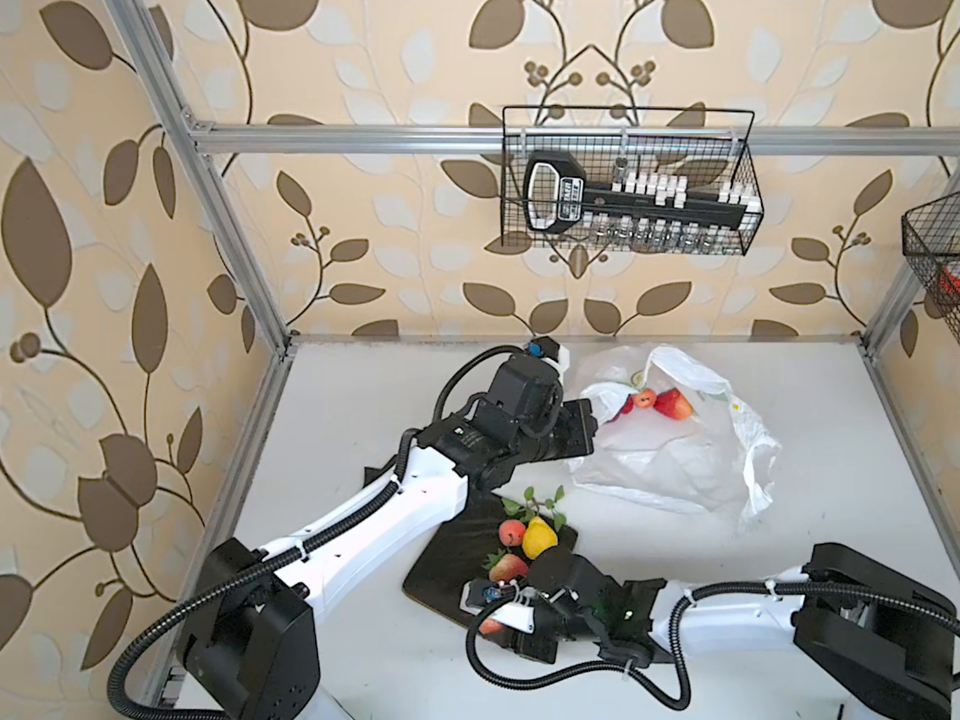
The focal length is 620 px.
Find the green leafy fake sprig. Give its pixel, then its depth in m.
(527, 509), 0.967 m
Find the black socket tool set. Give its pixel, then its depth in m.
(649, 207), 0.847 m
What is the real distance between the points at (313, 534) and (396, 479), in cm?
7.9
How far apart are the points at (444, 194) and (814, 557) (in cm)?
79.3
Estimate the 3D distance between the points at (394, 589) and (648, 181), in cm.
67.2
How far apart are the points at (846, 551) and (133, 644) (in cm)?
52.1
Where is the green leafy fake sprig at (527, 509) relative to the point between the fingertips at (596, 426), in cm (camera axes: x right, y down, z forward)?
-9.2, 13.4, 14.9
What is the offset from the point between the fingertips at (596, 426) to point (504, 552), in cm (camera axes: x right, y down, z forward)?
-12.5, 18.5, 7.9
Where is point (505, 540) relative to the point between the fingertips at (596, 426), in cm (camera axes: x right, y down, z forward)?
-12.4, 17.3, 10.4
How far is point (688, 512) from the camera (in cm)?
87.4
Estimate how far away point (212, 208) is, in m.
1.013
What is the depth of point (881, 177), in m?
0.997
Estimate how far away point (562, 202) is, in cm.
86.8
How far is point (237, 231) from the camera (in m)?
1.072
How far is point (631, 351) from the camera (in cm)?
98.9
